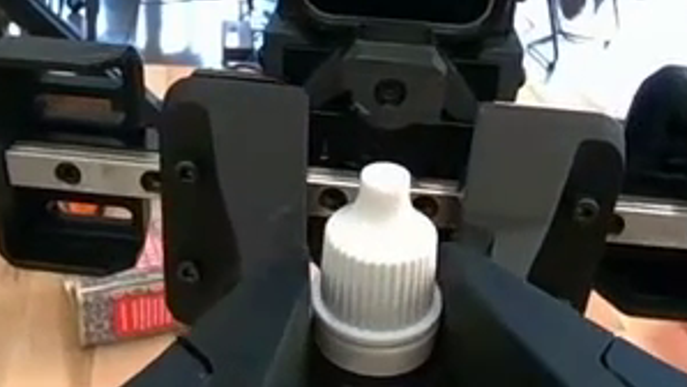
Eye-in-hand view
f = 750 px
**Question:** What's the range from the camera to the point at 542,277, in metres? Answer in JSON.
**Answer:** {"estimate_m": 0.151}

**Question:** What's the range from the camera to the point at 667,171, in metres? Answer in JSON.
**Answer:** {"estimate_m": 0.169}

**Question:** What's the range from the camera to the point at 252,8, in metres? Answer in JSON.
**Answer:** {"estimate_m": 2.726}

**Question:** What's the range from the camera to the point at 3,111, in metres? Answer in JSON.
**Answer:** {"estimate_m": 0.161}

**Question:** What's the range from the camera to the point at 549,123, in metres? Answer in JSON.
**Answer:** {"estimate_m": 0.141}

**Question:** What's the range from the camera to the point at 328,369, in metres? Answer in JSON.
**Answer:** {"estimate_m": 0.098}

